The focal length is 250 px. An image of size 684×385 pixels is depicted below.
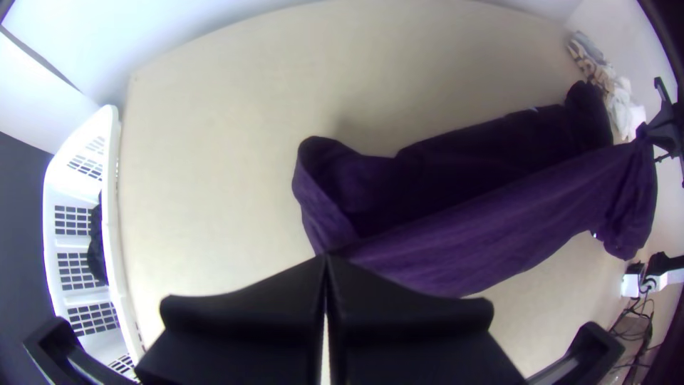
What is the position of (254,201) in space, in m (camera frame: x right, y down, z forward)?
(-0.076, 0.005, 0.259)

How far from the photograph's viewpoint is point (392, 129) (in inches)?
10.37

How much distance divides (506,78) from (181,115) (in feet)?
1.600

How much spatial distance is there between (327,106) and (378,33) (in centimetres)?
14.9

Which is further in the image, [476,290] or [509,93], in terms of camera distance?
[509,93]

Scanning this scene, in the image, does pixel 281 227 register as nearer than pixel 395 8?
Yes

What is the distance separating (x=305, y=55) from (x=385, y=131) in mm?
150

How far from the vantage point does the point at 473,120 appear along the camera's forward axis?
26.0 cm

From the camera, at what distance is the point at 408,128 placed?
0.263 meters

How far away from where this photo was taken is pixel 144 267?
0.255 metres

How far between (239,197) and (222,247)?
0.059 meters

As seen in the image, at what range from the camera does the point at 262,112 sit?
277 mm

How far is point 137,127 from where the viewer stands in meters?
0.292

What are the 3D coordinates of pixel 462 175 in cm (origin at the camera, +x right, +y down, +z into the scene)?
(14.2, -2.3, 22.4)

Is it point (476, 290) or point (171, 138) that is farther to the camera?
point (171, 138)

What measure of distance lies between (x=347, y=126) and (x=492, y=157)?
17.4cm

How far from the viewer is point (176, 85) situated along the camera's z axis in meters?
0.298

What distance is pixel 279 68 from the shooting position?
28.7 centimetres

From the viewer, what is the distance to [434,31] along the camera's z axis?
0.288 meters

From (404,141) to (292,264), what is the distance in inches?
7.08

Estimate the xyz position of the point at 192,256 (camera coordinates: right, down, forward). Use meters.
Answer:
(-0.156, 0.070, 0.254)
